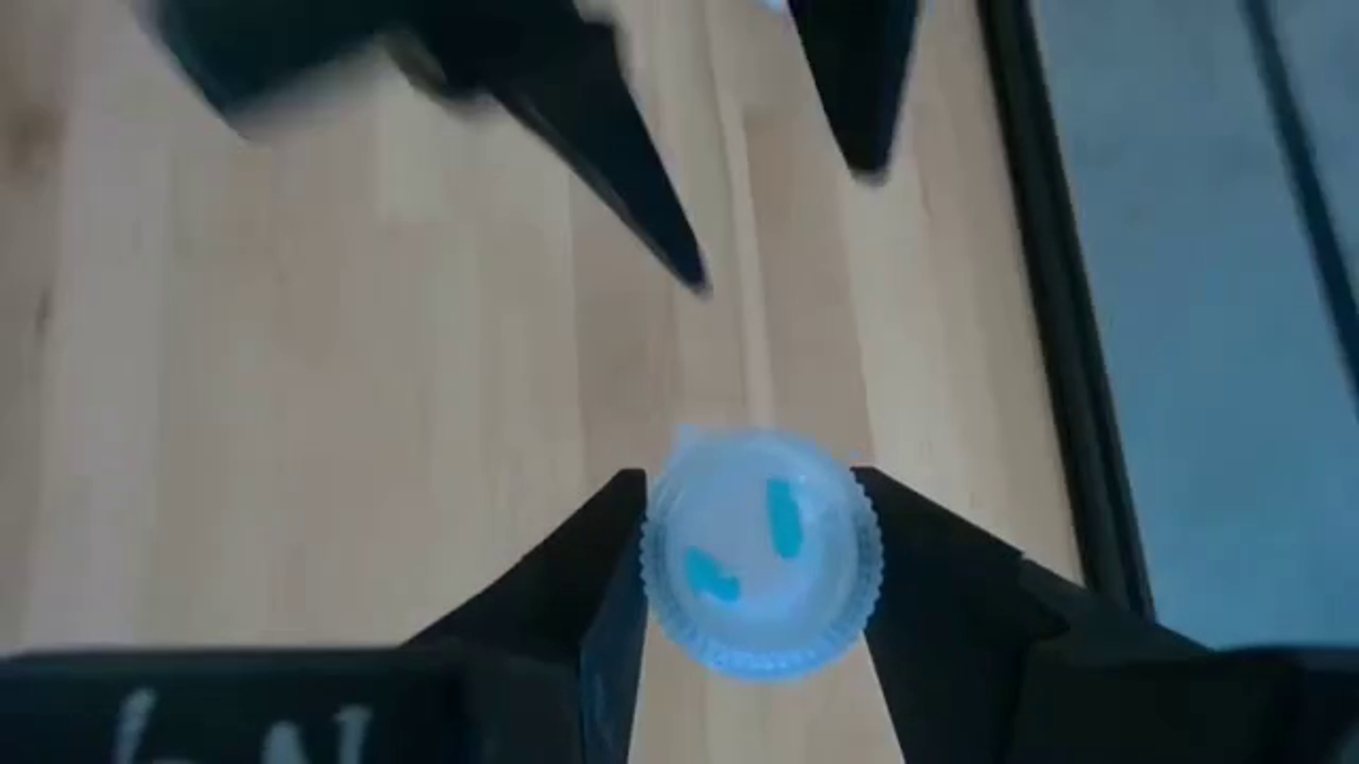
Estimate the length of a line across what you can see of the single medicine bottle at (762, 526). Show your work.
Actual span ~ 3.1 cm
Edges: (759, 682), (765, 432)
Apparent span = sqrt((765 - 759)**2 + (682 - 432)**2) = 250 px
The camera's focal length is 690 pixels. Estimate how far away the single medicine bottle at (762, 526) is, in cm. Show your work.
Depth = focal length * actual span / apparent span = 690 * 3.1 / 250 = 8.6 cm
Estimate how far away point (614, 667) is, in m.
0.075
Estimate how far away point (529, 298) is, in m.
0.333
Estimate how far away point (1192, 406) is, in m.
1.283
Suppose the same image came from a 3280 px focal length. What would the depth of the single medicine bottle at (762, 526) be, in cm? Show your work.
Depth = focal length * actual span / apparent span = 3280 * 3.1 / 250 = 40.7 cm
